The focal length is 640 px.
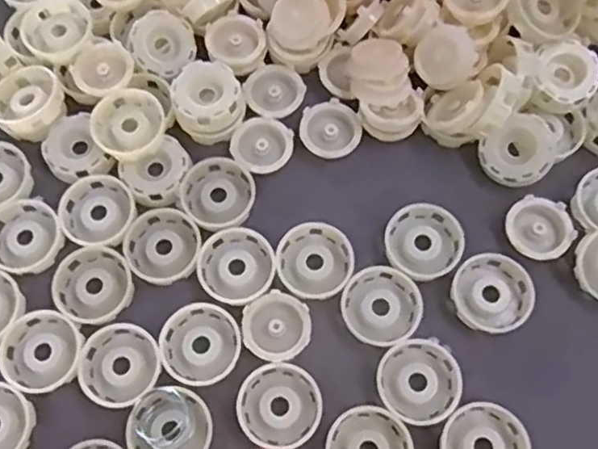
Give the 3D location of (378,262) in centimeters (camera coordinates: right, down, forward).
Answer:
(6.4, 3.1, 52.0)

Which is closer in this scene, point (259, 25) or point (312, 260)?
point (312, 260)

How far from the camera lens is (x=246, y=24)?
0.57 metres

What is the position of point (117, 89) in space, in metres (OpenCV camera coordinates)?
(-0.155, -0.116, 0.543)

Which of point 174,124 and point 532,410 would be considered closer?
point 532,410

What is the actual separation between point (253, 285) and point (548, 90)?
0.965ft

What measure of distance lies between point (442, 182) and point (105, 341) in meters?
0.30

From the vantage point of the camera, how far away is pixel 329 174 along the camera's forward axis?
0.55m

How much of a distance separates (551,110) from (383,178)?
15.5 cm

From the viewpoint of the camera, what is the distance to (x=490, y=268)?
20.28 inches

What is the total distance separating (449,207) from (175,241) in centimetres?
22.8

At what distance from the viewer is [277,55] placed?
572mm

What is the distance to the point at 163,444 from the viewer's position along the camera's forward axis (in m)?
0.45

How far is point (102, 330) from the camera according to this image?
49.3 centimetres

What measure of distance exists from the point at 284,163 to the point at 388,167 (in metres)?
0.09

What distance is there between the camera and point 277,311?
1.656ft

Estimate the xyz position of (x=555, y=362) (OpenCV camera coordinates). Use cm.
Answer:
(20.2, 10.9, 50.8)

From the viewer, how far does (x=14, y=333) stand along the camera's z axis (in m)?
0.49

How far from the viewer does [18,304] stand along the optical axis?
0.50 meters

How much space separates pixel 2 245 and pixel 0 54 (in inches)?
6.61
